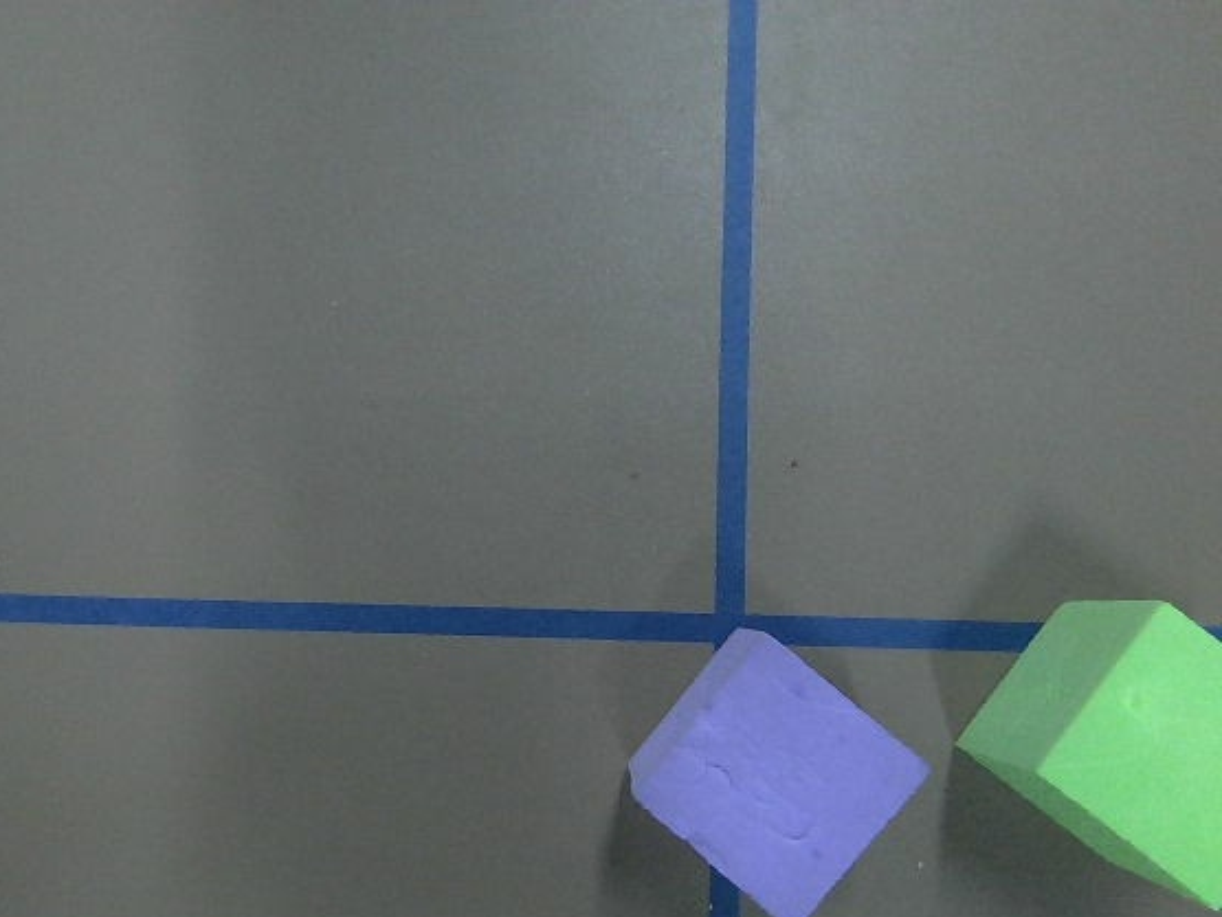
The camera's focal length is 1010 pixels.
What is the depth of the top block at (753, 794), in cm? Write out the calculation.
Physical size ≈ 5.9 cm
Endpoints: (703, 854), (839, 693)
Apparent size = √((839 - 703)² + (854 - 693)²) = 211 px
Distance = focal length × physical size / apparent size = 1010 × 5.9 / 211 = 28.2 cm
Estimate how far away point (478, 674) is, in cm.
35.2
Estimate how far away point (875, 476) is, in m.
0.35
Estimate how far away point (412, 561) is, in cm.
35.7
